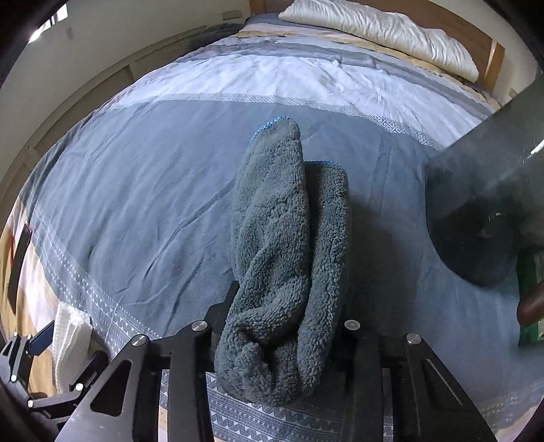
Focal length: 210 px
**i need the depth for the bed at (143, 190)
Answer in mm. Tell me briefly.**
Depth: 145 millimeters.

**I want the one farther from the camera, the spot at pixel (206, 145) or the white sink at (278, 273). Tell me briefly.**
There isn't a white sink in this view.

